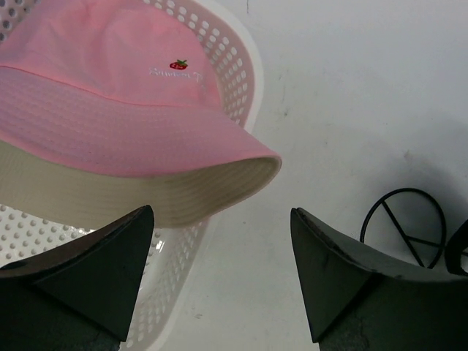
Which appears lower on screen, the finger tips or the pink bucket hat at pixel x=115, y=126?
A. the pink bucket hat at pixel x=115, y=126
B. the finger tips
B. the finger tips
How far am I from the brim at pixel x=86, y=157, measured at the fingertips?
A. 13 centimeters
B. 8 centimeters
B. 8 centimeters
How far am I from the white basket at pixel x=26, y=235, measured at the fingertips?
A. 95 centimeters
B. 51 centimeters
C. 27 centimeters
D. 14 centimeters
C. 27 centimeters
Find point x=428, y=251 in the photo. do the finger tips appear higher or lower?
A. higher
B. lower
A. higher
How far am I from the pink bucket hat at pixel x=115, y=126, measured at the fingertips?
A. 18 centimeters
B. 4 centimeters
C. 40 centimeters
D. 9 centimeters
D. 9 centimeters
